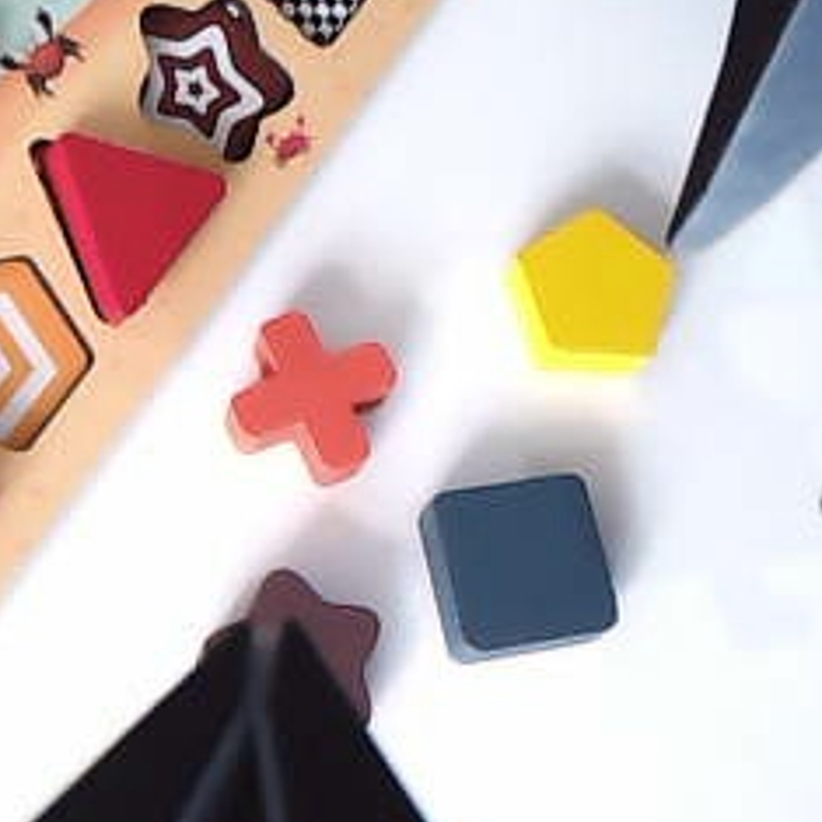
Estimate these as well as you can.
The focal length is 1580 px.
Query: If the photo were read like a map with north at the top, which of the slate-blue cube at (519,568) or the star cut-out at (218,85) would be further north?
Result: the star cut-out
Query: Which side edge of the image is the star cut-out not close to, right or left?
Result: right
Query: If a vertical line swept across the image from left to right, which would it hit last: the star cut-out or the slate-blue cube at (519,568)?
Result: the slate-blue cube
